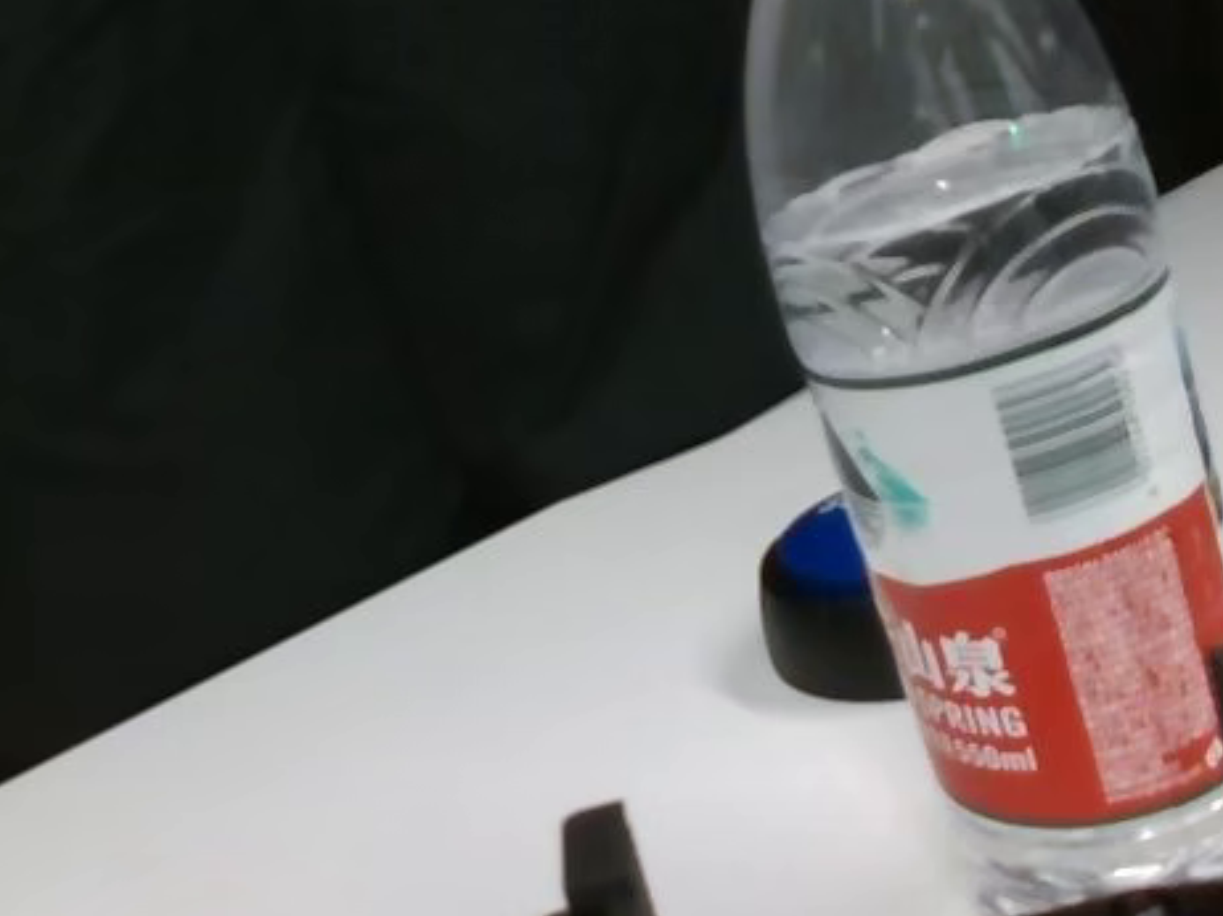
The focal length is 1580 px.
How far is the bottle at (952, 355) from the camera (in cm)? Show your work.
True span: about 6.0 cm
Opposite edges: (810, 386), (1172, 308)
Span in the image = sqrt((1172 - 810)^2 + (386 - 308)^2) = 370 px
Depth = focal length * true span / span in the image = 1580 * 6.0 / 370 = 25.6 cm
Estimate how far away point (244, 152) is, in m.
0.58
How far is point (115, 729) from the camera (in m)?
0.60
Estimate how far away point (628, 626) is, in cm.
52.4
